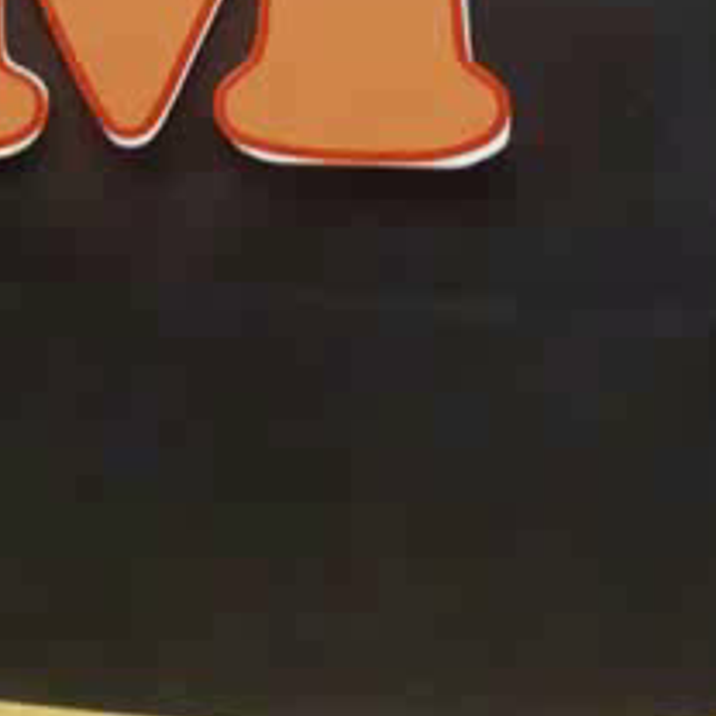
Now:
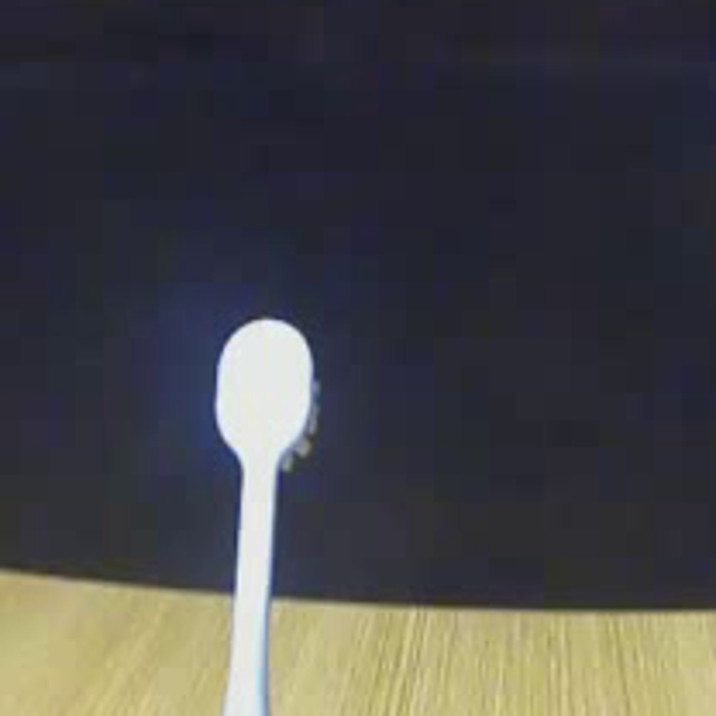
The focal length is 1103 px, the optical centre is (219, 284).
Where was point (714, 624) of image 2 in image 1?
out of view
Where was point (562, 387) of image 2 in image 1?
[324, 534]
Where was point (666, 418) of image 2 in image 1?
[403, 560]
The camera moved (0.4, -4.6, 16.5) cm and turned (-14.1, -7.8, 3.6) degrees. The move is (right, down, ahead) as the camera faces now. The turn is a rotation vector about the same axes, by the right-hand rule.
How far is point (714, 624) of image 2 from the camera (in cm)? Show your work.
Match in image 1: out of view, so can't triangulate
Depth ≈ 47.3 cm
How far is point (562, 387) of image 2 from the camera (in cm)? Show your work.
Match in image 1: (324, 534)
Lens distortion: too large to triangulate
Depth ≈ 44.4 cm
